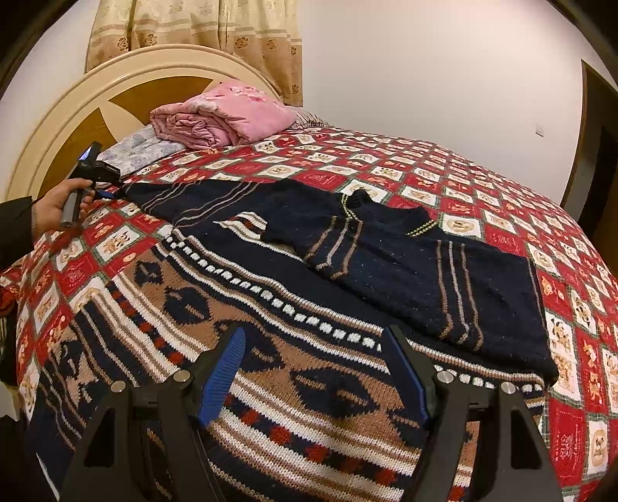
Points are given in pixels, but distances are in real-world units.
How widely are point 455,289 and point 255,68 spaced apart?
1606mm

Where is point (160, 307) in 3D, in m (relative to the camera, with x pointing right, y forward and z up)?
(-0.142, 0.188, -0.039)

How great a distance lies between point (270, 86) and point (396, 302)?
162.9 centimetres

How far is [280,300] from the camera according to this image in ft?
0.707

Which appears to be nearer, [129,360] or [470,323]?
[129,360]

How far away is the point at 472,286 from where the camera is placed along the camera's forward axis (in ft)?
0.730

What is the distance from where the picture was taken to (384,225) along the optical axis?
0.330m

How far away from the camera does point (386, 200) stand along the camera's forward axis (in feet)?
1.354

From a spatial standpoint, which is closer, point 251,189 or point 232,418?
point 232,418

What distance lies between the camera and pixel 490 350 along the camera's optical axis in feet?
0.520

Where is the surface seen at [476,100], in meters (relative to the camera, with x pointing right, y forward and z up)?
(1.301, 1.185, 1.309)

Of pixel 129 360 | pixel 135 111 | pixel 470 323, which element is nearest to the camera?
pixel 129 360

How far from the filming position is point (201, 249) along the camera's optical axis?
0.251 m

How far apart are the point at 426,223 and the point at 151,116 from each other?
3.621 feet

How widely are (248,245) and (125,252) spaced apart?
0.647 feet

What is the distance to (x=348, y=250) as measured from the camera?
0.891 ft

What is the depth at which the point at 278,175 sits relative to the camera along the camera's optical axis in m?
0.469

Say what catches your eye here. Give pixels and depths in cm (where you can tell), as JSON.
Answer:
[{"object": "curtain", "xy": [231, 30]}, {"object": "round headboard", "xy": [69, 115]}, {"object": "folded pink blanket", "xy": [224, 115], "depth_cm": 66.8}, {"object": "red teddy-bear quilt", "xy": [502, 192], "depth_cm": 56.2}, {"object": "navy knitted sweater", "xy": [386, 270], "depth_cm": 24.7}]
